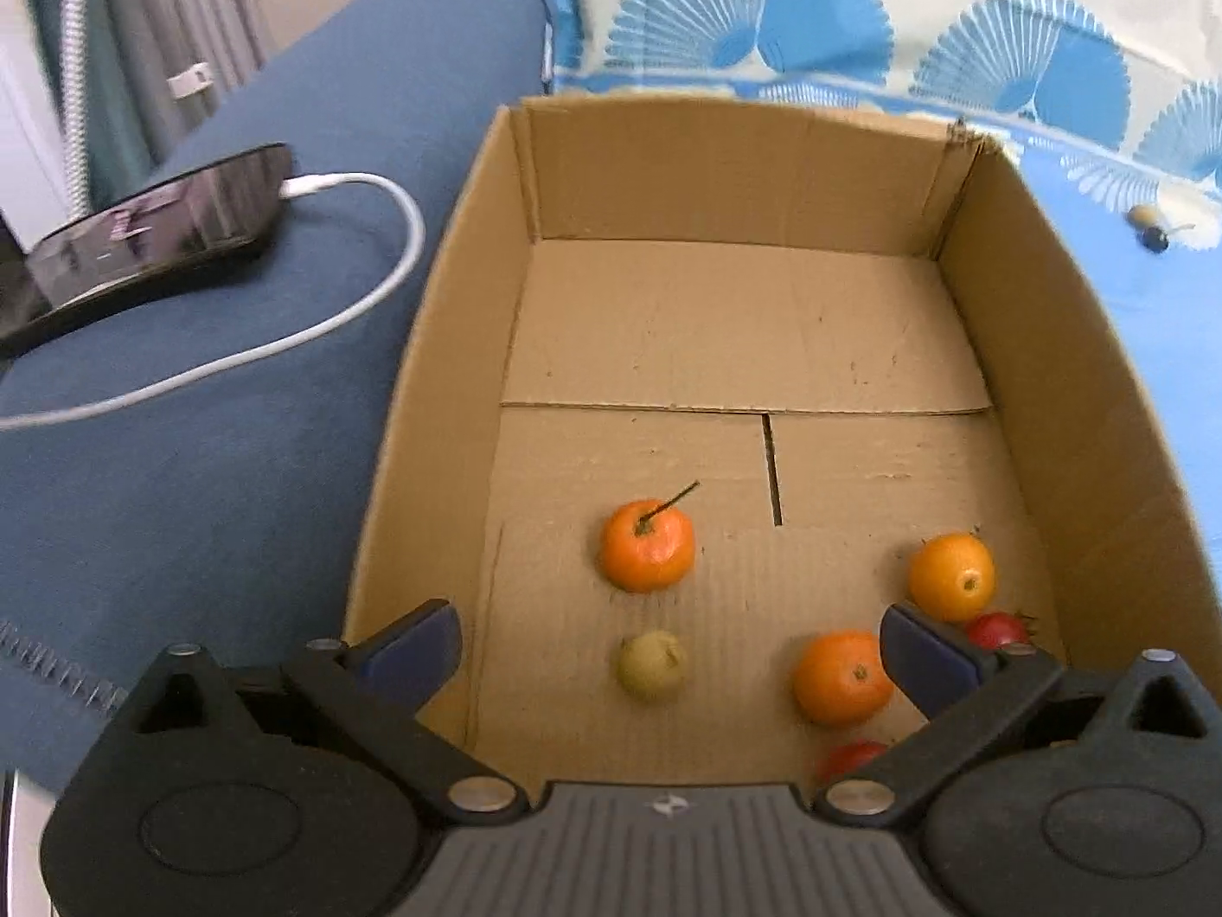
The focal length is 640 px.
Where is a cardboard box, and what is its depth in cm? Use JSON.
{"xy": [833, 320], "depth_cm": 36.1}
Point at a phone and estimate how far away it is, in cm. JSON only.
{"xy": [170, 239], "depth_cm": 18.3}
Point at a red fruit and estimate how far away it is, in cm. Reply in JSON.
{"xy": [996, 629], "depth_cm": 23.4}
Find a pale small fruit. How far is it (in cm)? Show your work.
Position in the image: (650, 664)
Opposite edges: (617, 677), (687, 657)
Apparent span = sqrt((687 - 617)^2 + (677 - 657)^2) = 73 px
True span ≈ 2.8 cm
Depth = focal length * true span / apparent span = 640 * 2.8 / 73 = 24.5 cm
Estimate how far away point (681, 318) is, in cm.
35.6
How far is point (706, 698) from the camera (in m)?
0.25
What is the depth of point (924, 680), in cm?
11.8
